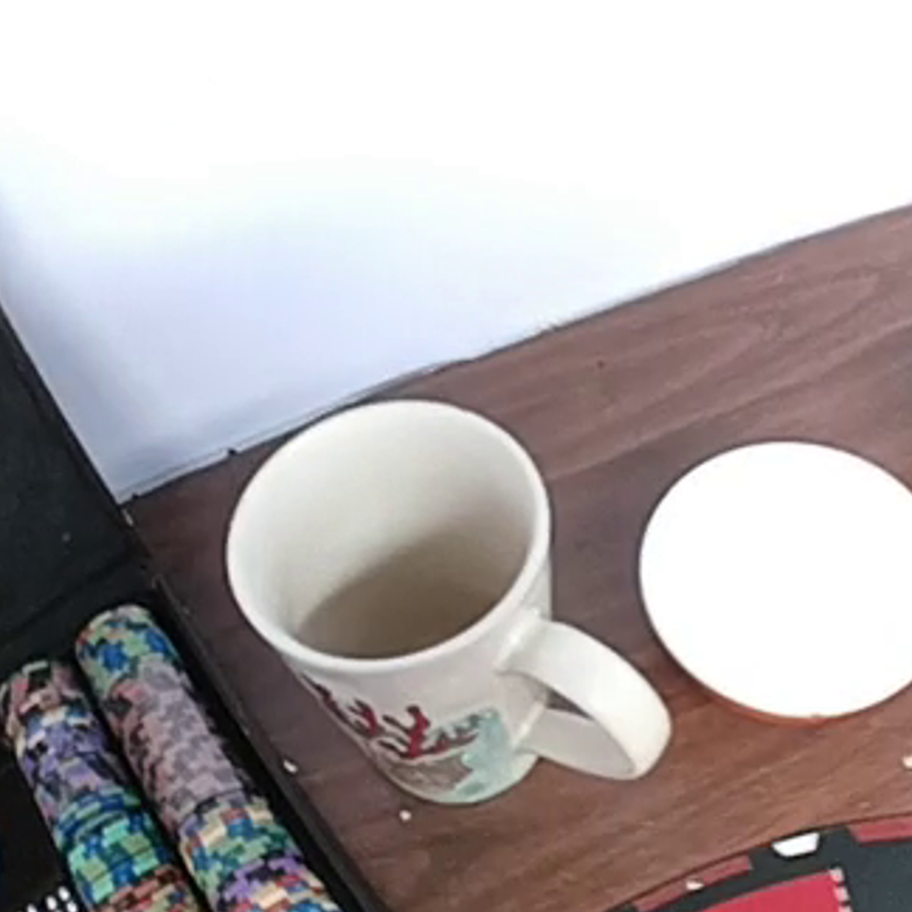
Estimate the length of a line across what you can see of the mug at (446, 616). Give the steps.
True size ≈ 7.6 cm
Opposite edges: (311, 690), (551, 560)
Size in pixels = sqrt((551 - 311)^2 + (690 - 560)^2) = 273 px
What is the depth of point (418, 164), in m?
0.409
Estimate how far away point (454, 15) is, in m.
0.362
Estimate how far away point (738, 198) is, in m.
0.504
